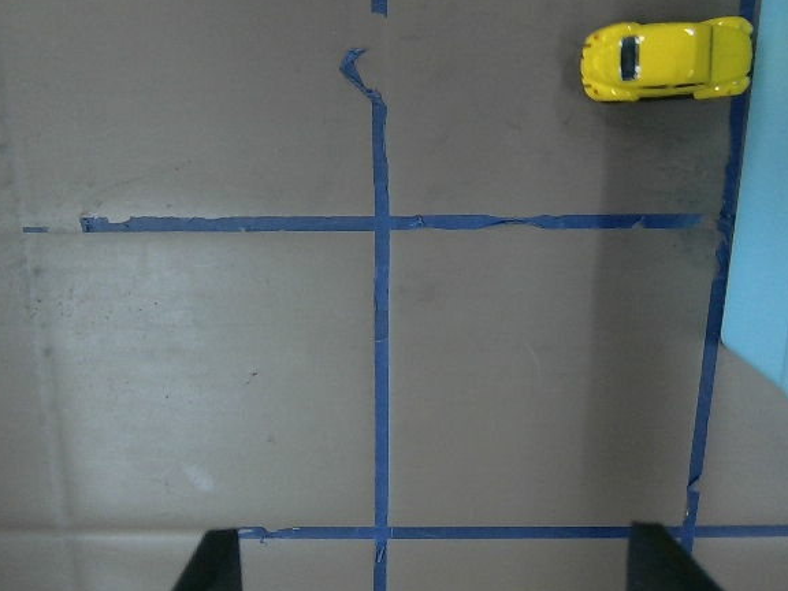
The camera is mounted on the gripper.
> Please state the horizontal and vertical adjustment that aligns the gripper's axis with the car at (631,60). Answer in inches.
right by 5.4 inches, then up by 7.4 inches
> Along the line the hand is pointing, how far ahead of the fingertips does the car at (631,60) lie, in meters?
0.241 meters
